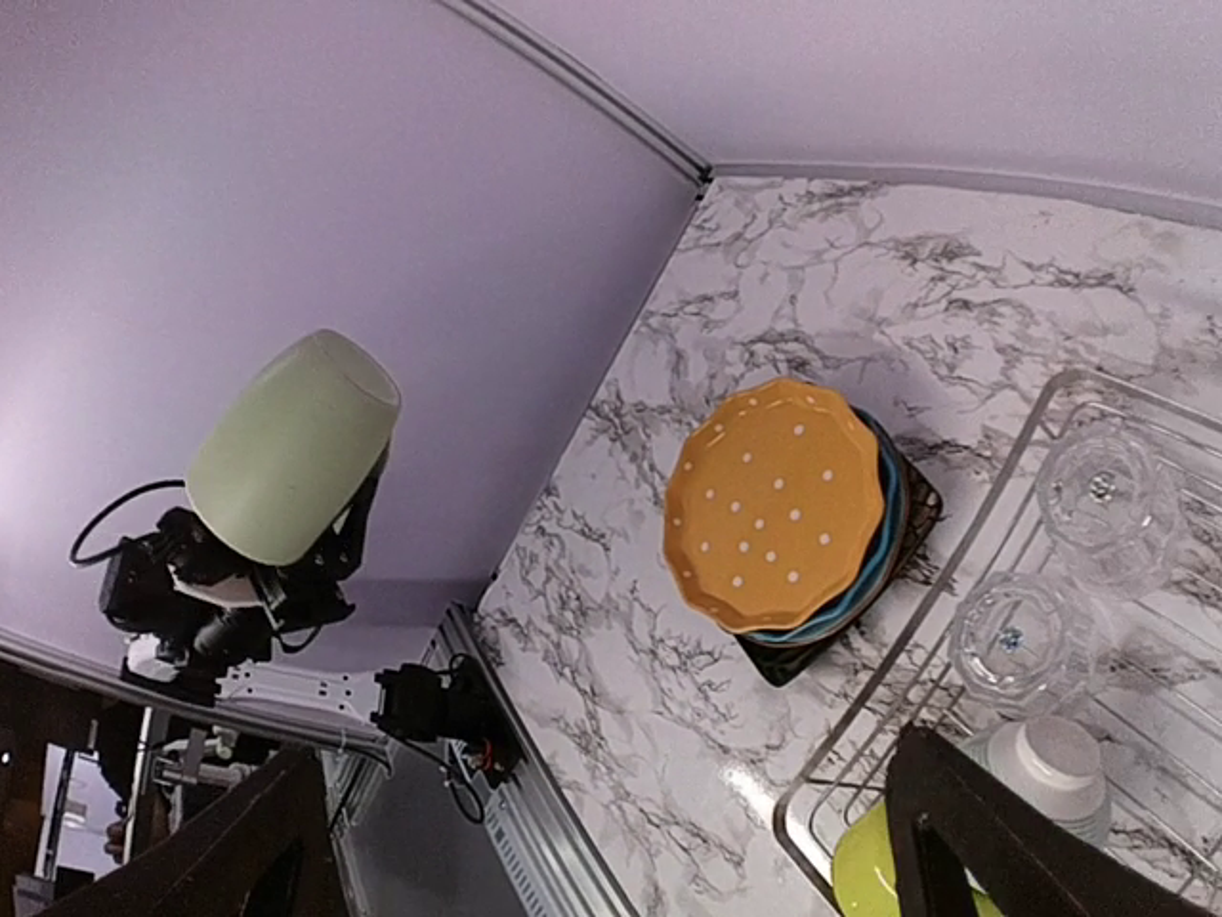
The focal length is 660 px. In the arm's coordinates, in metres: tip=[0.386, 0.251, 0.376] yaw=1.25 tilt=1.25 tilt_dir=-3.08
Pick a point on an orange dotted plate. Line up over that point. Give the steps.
Orange dotted plate: pixel (774, 495)
Going straight down, the gripper lands at: (1057, 773)
Offset right in the picture ≈ -0.144 m
Offset up in the picture ≈ 0.242 m
Picture right, in the arm's axes = (cos(yaw), sin(yaw)) = (cos(1.25), sin(1.25)) = (0.315, 0.949)
Picture up, in the arm's axes = (-sin(yaw), cos(yaw)) = (-0.949, 0.315)
Move = offset right * picture right + offset up * picture up = -0.144 * (0.315, 0.949) + 0.242 * (-0.949, 0.315) = (-0.275, -0.060) m
Goal = tip + move = (0.386, 0.251) + (-0.275, -0.060) = (0.111, 0.191) m
Length of the move = sqrt((-0.275)^2 + (-0.060)^2) = 0.281 m
Lined up before moving (within 0.02 m)? 0.281 >= 0.02, so no
